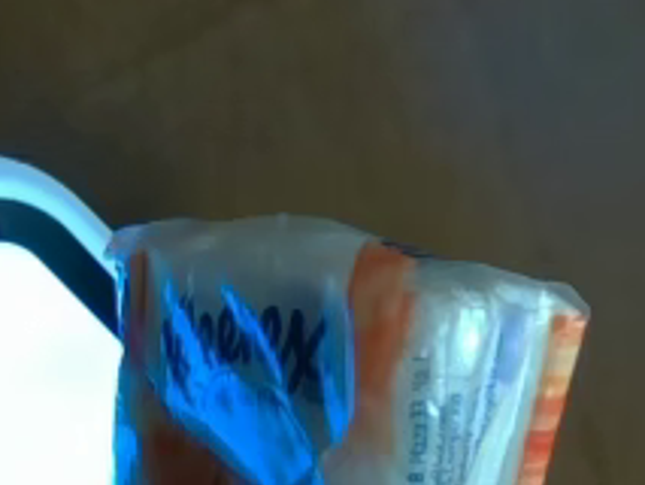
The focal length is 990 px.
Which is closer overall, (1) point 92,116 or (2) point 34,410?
(2) point 34,410

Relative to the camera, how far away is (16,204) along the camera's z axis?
0.154 meters

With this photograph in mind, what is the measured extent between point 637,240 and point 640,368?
30 millimetres

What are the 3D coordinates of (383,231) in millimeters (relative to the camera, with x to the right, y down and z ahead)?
(14, -2, 222)

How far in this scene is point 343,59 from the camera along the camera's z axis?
0.691ft

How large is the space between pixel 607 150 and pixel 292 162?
71 mm

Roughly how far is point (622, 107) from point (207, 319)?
0.381ft

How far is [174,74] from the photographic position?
229 mm

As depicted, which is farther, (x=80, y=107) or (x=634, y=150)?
(x=80, y=107)

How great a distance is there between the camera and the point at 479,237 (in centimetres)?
21.3

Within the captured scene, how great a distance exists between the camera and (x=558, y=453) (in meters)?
0.226

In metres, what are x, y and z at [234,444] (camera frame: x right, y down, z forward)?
(-0.009, 0.021, 0.102)

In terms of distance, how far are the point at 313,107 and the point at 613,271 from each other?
7.3 centimetres

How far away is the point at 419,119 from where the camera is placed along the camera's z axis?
0.209 meters

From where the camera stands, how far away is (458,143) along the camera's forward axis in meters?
0.207

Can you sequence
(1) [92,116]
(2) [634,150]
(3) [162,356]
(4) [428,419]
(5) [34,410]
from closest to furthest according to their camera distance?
1. (4) [428,419]
2. (3) [162,356]
3. (5) [34,410]
4. (2) [634,150]
5. (1) [92,116]

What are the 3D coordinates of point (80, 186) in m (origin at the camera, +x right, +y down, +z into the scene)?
(-0.060, -0.014, 0.253)

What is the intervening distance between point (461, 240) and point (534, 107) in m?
0.034

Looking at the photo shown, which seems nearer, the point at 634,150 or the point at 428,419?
the point at 428,419

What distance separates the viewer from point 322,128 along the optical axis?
0.219 m

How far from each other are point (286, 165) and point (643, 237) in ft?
0.265

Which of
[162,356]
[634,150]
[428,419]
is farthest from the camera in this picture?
[634,150]

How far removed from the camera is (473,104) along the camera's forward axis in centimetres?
20.2
